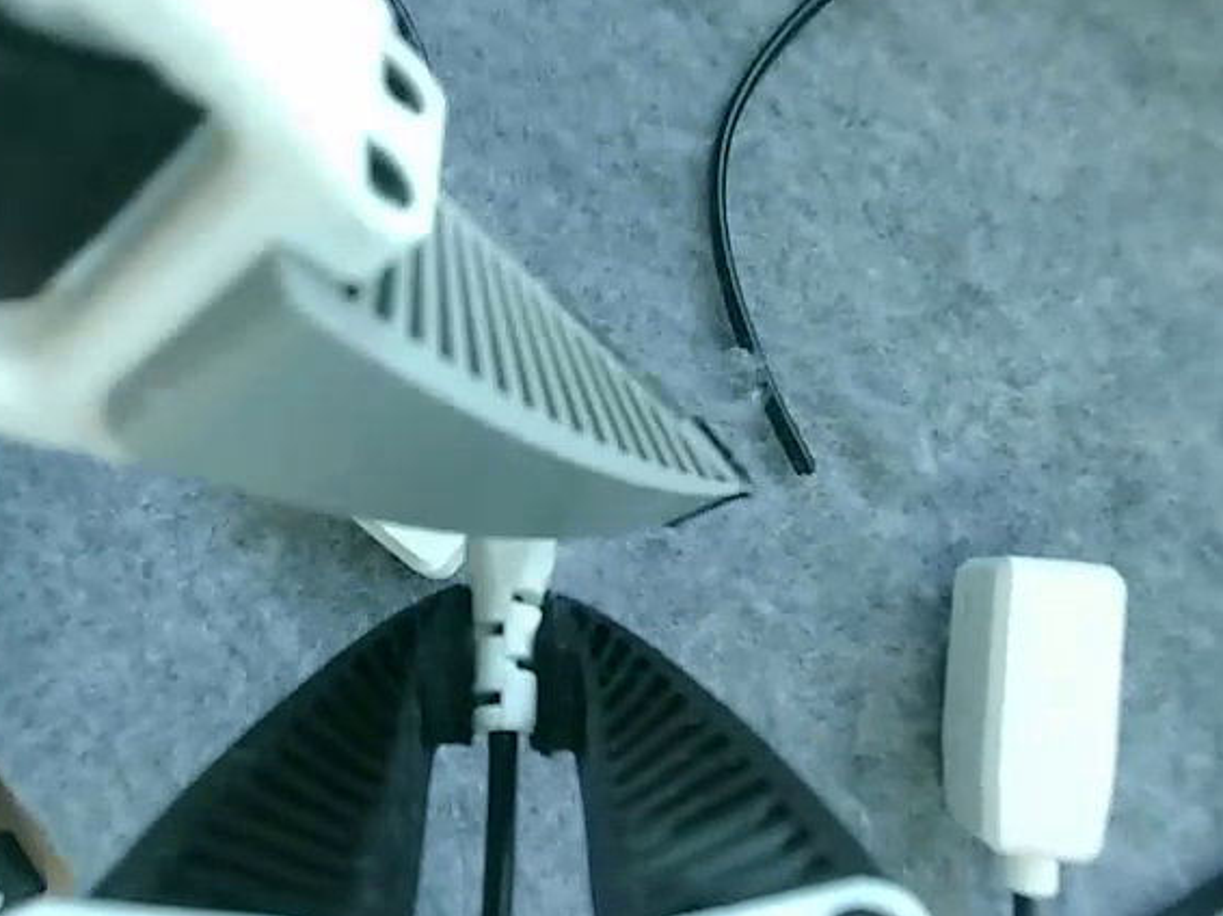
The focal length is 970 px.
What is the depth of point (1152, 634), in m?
0.19
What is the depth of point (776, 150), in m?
0.21
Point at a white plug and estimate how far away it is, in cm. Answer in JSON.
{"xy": [1036, 655], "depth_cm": 15.8}
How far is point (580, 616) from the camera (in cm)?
12.5
